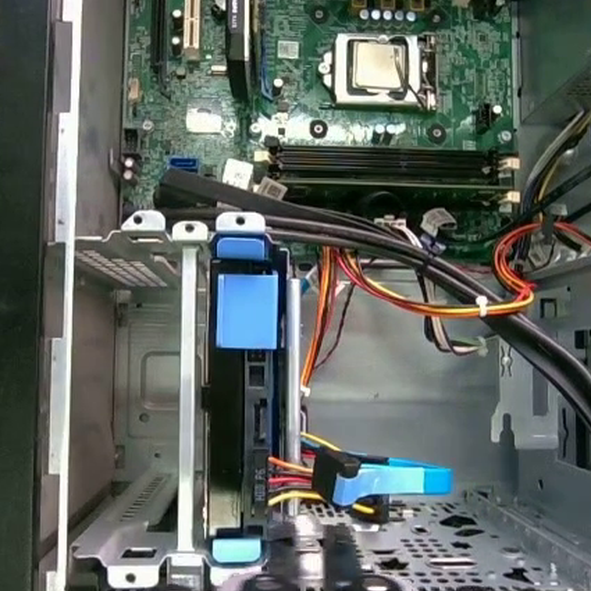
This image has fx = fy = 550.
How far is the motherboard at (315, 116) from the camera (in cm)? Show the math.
Actual size ≈ 24.4 cm
Edges: (124, 116), (513, 116)
Size in pixels = 513 - 124 = 389 px
Depth = focal length * actual size / size in pixels = 550 * 24.4 / 389 = 34.5 cm
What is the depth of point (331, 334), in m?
0.351
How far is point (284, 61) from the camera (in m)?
0.342
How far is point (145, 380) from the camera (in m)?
0.342
